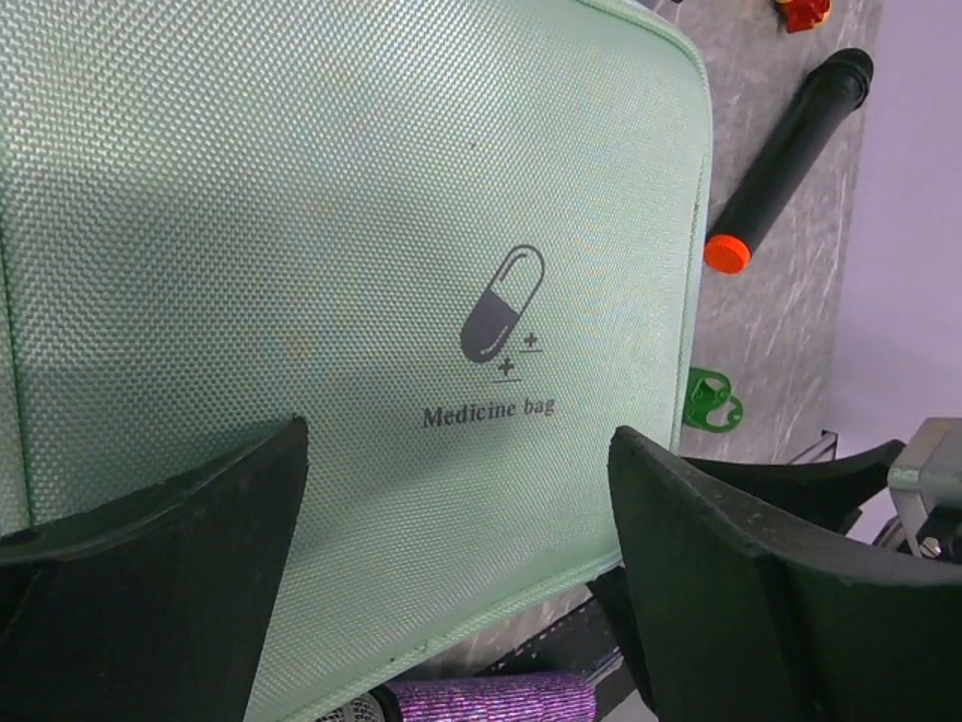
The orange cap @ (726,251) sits 0.351 meters from the gripper's fingertips.
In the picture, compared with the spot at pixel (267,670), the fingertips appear higher.
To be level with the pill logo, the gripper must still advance 0.046 meters.
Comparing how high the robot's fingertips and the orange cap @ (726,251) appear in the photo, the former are lower.
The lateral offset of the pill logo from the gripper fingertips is 0.012 meters right.
